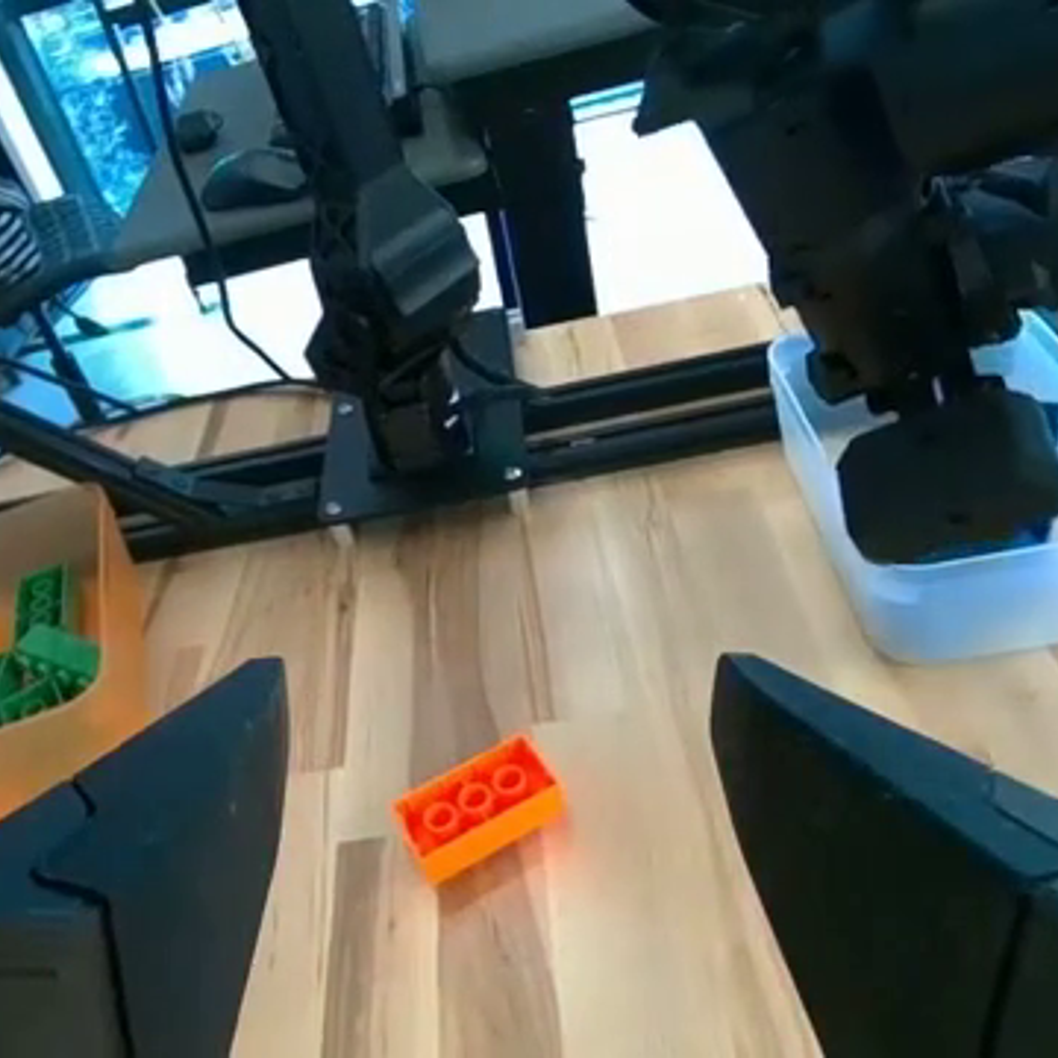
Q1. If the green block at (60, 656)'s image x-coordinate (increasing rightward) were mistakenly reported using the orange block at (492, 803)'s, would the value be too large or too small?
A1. too large

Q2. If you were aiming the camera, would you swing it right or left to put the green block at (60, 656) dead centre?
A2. left

